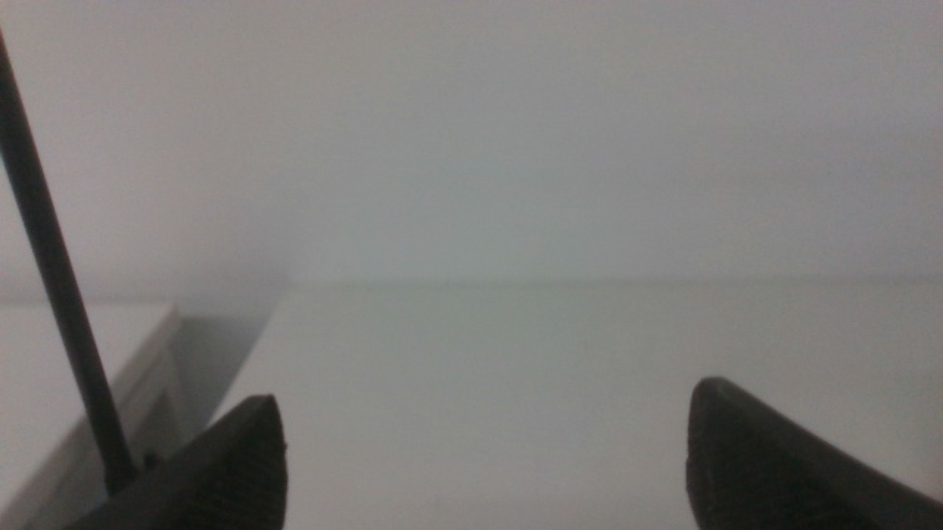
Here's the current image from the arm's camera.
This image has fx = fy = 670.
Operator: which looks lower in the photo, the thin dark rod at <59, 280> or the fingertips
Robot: the fingertips
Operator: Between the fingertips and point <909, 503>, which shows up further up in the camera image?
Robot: the fingertips
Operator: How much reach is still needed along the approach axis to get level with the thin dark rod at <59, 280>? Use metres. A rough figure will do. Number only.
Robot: 0.29
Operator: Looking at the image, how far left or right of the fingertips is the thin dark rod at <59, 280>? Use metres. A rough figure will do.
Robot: 0.26 to the left
